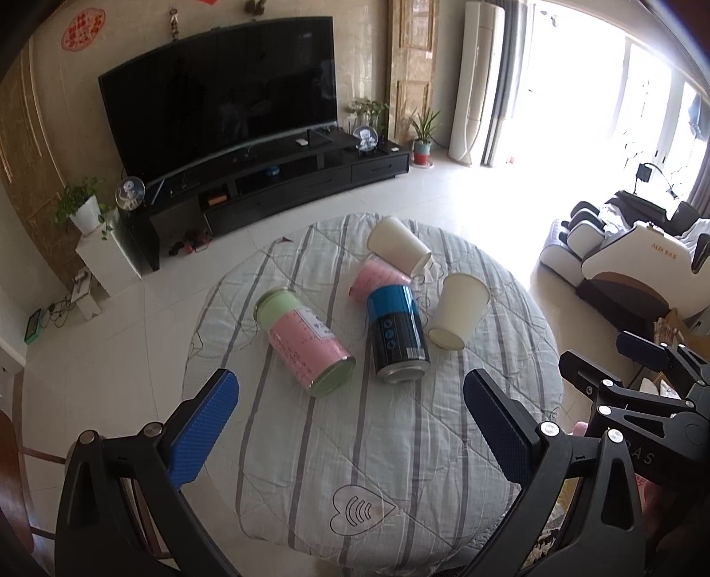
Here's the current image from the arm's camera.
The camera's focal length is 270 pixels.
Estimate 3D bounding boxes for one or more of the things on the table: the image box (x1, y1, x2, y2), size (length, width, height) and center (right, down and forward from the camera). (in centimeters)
1. pink and green can: [254, 287, 355, 398]; [13.7, 6.1, 6.3]; [-6.6, 6.8, 32.6] cm
2. blue and black can: [367, 285, 430, 383]; [11.4, 6.1, 5.7]; [4.9, 6.1, 33.7] cm
3. pink object: [349, 254, 412, 303]; [8.1, 4.5, 6.0]; [3.1, -0.8, 39.2] cm

